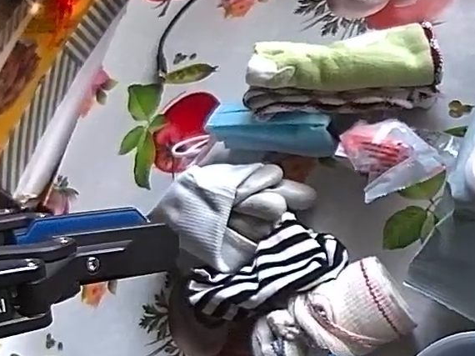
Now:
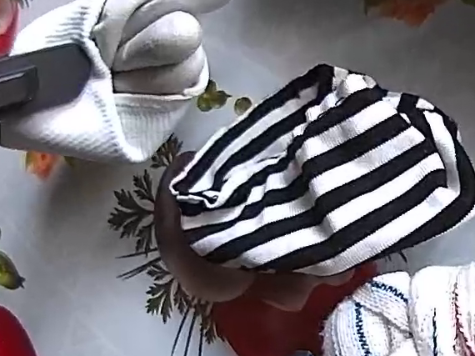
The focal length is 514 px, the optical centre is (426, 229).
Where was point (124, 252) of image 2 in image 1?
[149, 341]
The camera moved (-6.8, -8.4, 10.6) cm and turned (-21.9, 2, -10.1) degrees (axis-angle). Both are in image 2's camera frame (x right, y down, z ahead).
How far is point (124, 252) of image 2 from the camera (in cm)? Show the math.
Same point in image 1: (149, 341)
Lens distortion: too large to triangulate
Depth ≈ 18.7 cm
